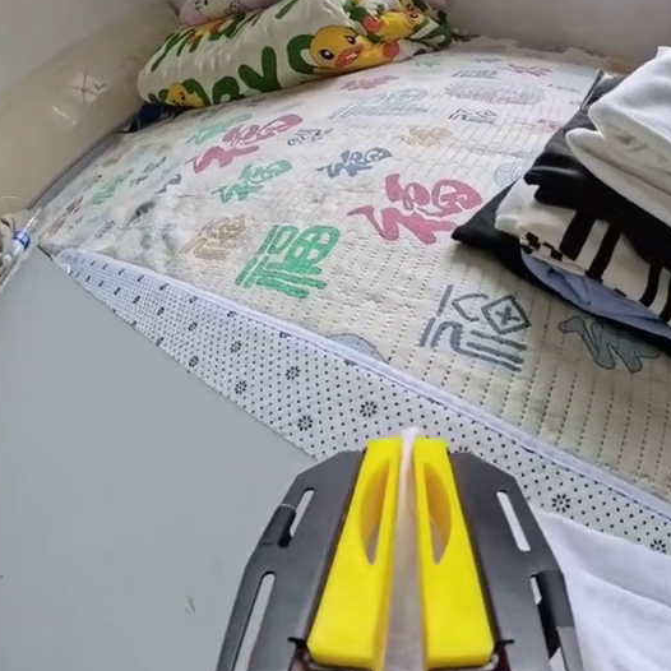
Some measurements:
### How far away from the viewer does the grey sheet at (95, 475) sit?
35.9 centimetres

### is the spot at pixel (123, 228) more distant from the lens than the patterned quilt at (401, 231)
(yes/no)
Yes

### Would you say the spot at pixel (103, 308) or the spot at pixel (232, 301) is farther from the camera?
The spot at pixel (103, 308)

